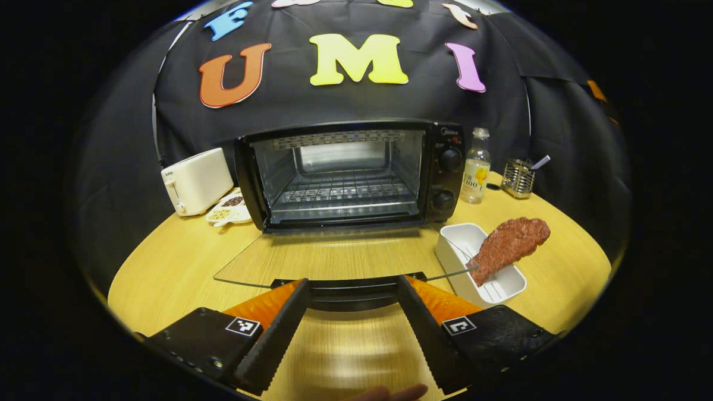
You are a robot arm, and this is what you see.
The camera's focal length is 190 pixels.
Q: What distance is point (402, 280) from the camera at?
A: 5.3 in.
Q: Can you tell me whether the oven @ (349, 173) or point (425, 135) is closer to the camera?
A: Point (425, 135).
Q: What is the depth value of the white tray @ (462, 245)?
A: 9.8 in.
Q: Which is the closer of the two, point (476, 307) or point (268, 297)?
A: Point (476, 307).
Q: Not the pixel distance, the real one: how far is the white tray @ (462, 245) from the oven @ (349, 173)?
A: 12.3 in.
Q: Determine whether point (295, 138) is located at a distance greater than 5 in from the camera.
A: Yes.
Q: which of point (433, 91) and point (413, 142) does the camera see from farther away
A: Point (433, 91).
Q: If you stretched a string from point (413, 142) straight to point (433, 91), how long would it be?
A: 18.7 in.
